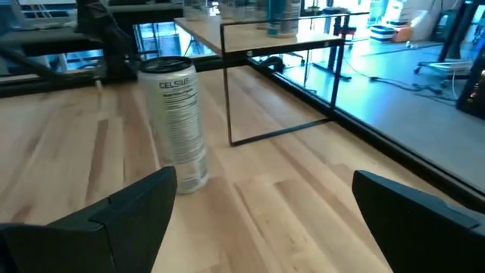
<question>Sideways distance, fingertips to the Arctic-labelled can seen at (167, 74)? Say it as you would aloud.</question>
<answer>left by eight centimetres</answer>
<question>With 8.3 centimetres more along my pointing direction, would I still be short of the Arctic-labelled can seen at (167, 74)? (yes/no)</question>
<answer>yes</answer>
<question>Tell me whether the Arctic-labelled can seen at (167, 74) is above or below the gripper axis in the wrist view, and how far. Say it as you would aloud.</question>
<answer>up by three centimetres</answer>
